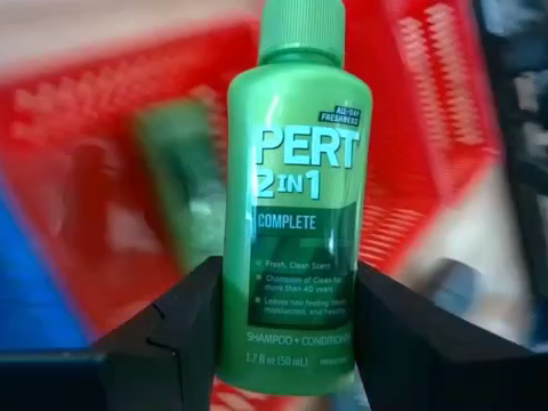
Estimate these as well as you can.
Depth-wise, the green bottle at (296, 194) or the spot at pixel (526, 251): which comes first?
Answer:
the green bottle at (296, 194)
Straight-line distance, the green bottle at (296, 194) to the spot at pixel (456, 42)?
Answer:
approx. 297 mm
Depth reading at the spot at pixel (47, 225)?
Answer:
approx. 147 mm
